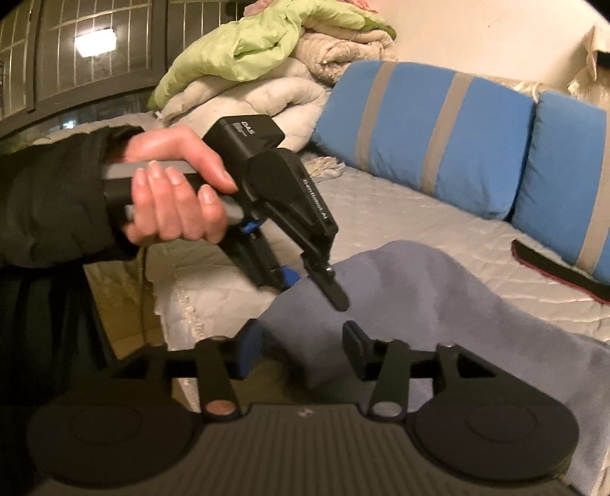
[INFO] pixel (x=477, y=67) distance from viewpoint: 0.645 m
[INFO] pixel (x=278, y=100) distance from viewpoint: 0.669 m
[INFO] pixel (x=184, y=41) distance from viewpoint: 1.194 m
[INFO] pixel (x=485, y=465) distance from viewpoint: 0.032 m
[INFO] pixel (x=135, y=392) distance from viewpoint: 0.054 m
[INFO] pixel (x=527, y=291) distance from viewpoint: 0.296 m
